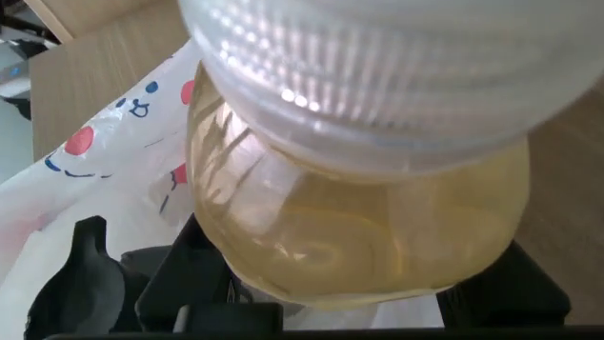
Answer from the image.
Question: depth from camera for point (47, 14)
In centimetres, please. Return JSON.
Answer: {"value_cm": 42.7}

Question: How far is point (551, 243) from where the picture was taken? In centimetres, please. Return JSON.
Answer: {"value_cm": 19.6}

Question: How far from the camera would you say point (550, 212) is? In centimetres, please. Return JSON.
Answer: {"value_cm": 20.9}

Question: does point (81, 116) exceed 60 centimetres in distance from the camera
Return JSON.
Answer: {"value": false}

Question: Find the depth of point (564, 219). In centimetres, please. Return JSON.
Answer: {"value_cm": 20.5}

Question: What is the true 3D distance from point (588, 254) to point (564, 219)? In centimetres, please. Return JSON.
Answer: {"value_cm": 2.5}

